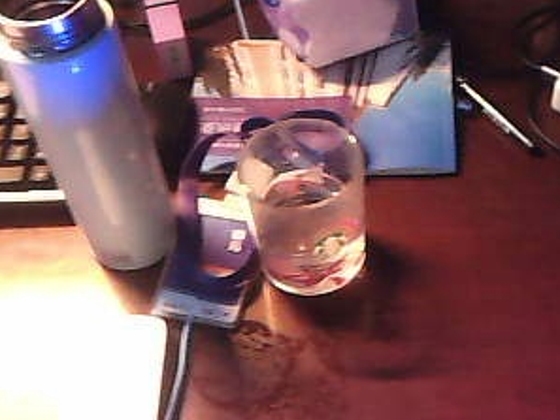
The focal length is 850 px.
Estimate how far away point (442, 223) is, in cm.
61.5
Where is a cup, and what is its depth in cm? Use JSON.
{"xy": [298, 164], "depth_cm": 53.4}
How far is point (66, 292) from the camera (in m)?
0.589
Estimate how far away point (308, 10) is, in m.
0.644
